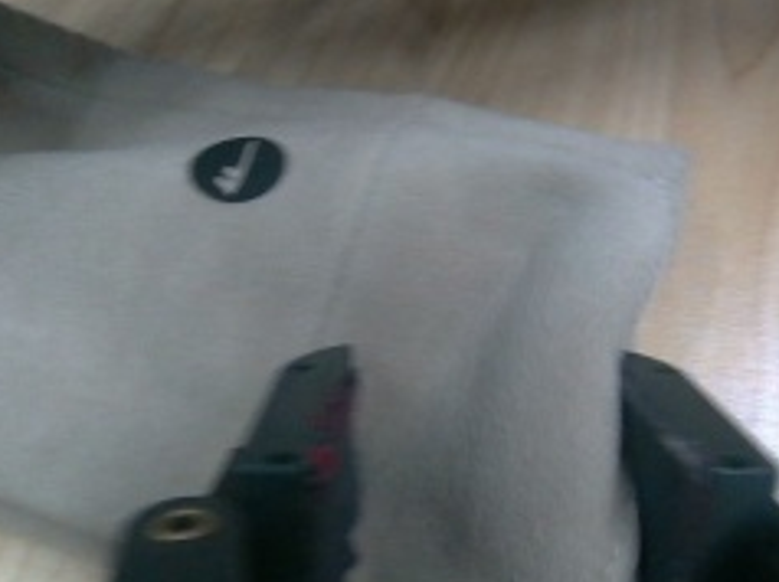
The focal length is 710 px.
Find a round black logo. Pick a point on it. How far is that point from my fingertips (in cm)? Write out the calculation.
Where the fingertips would meet: pixel (470, 433), depth ~ 11.4 cm
Round black logo: pixel (237, 165), depth ~ 12.8 cm
Ahead = object depth - fingertip depth = 12.8 - 11.4 = 1.4 cm
Right of the fingertips ~ -4.1 cm
Down from the fingertips ~ -4.8 cm
Straight-line distance = sqrt(ahead**2 + right**2 + down**2) = sqrt(1.4**2 + (-4.1)**2 + (-4.8)**2) = 6.5 cm
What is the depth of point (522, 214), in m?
0.111
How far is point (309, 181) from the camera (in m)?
0.122
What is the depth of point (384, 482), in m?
0.096
